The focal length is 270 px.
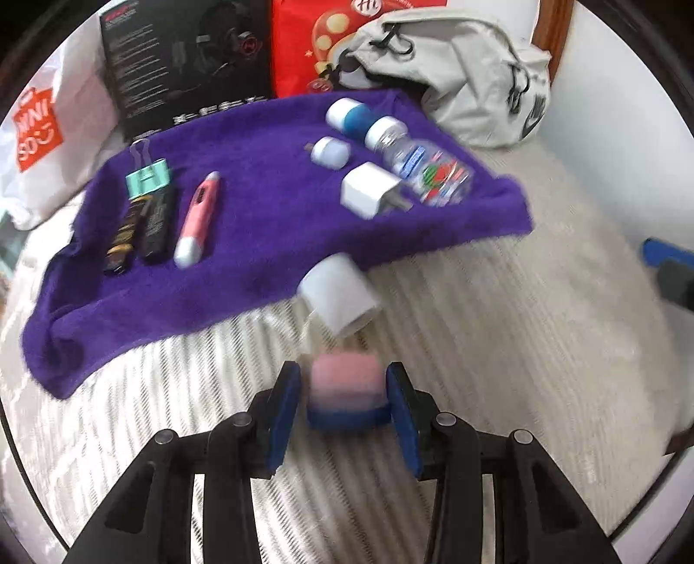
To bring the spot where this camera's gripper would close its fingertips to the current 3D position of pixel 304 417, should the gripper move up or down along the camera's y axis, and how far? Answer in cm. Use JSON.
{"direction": "down", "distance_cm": 1.9}

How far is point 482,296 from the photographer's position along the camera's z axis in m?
0.15

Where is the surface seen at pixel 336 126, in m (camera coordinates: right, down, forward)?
(-0.007, -0.170, 0.221)

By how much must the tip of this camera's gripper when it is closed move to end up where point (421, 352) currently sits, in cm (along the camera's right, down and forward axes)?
(4.1, -0.8, 0.2)

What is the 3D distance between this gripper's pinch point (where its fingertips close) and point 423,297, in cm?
6.2

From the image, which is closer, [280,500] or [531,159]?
[280,500]

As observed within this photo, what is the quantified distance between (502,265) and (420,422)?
142 mm

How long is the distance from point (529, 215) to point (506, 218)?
0.05 metres

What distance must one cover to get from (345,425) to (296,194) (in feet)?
0.50

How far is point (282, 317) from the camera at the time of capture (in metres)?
0.14

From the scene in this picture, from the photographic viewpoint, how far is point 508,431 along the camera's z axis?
0.361 ft

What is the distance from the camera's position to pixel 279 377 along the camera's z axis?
10.4cm

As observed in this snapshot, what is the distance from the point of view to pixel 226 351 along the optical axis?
0.417ft

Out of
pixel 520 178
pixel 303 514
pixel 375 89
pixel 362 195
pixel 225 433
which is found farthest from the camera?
pixel 375 89

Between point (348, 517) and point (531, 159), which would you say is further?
point (531, 159)

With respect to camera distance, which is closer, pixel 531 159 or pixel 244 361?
pixel 244 361

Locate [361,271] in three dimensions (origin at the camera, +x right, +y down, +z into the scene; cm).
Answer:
(1.1, -1.7, 15.3)

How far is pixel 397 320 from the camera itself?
0.462 ft

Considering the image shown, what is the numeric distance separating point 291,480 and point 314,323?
0.262 ft

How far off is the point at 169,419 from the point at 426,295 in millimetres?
158

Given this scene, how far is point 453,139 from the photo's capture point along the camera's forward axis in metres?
0.19

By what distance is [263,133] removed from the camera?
0.22 meters

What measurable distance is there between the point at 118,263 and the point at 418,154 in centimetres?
22.7

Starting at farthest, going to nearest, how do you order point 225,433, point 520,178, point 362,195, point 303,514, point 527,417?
point 520,178
point 362,195
point 527,417
point 303,514
point 225,433

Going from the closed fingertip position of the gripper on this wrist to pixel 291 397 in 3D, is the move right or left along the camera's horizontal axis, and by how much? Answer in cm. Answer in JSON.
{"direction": "left", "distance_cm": 2.0}

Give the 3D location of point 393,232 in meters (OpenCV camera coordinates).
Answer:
(0.026, -0.035, 0.132)

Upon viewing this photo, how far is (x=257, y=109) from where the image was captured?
20.7cm
